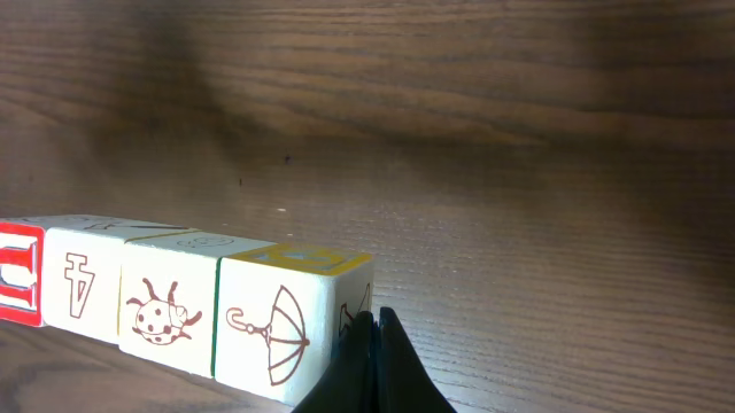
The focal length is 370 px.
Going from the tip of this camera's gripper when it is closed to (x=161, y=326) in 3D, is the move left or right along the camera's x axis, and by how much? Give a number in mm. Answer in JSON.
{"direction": "left", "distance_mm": 48}

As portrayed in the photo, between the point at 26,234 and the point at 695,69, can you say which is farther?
the point at 695,69

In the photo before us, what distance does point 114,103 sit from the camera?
0.30m

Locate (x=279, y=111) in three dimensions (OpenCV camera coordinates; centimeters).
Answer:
(-5.8, -6.4, 25.7)

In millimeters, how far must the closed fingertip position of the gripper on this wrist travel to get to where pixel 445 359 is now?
136

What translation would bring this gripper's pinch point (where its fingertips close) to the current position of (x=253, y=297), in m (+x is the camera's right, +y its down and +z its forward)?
(-0.024, -0.014, -0.012)

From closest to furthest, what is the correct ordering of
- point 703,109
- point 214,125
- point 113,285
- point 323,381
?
1. point 323,381
2. point 113,285
3. point 703,109
4. point 214,125

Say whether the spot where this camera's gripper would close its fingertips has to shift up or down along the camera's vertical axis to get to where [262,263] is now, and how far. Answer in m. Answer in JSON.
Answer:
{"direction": "up", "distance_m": 0.021}

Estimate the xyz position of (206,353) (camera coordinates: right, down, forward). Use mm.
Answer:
(-36, 34, 85)

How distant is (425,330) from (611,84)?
0.571ft

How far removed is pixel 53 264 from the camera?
9.9 cm

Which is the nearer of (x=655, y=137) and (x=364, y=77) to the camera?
(x=655, y=137)

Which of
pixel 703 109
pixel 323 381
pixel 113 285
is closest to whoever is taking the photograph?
pixel 323 381

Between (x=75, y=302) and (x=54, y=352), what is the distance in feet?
0.86

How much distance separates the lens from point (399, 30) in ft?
0.79

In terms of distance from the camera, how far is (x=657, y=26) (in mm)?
203

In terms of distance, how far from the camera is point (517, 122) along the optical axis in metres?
0.22

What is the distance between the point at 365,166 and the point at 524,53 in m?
0.12

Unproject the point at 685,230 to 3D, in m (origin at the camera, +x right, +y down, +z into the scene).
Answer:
(0.165, 0.013, 0.189)

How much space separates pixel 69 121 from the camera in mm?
306

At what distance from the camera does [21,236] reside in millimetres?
103

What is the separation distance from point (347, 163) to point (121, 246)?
0.521 feet

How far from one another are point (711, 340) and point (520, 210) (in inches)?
4.23

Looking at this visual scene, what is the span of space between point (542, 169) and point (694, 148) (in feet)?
0.24

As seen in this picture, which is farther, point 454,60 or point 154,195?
point 154,195

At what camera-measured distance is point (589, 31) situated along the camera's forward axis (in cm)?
21.2

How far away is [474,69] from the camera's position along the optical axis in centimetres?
22.6
